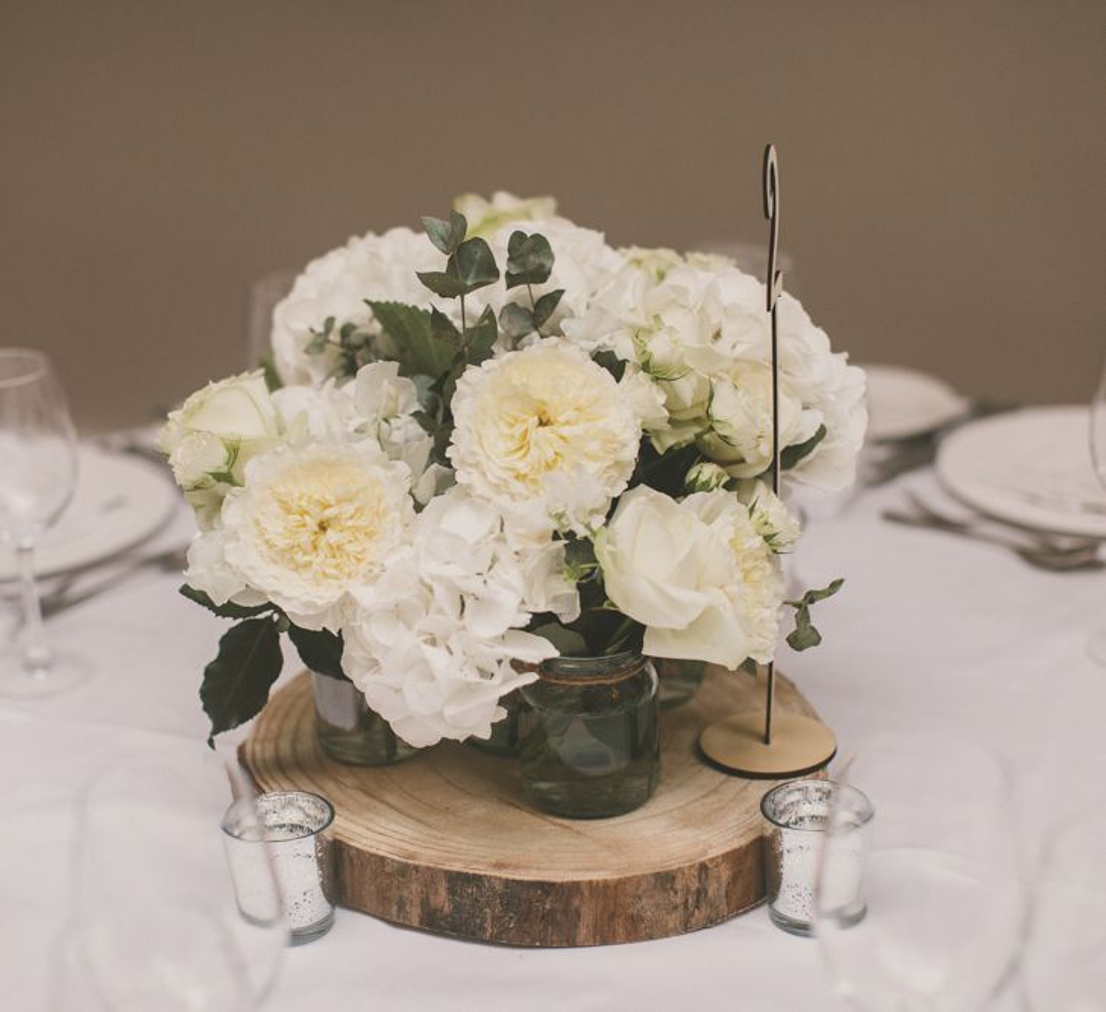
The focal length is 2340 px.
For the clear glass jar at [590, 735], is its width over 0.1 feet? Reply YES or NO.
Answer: YES
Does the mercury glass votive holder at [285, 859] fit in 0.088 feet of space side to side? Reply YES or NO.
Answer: NO
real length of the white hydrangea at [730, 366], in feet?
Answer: 0.5 feet
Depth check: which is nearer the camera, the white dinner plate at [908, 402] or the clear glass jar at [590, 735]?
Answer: the clear glass jar
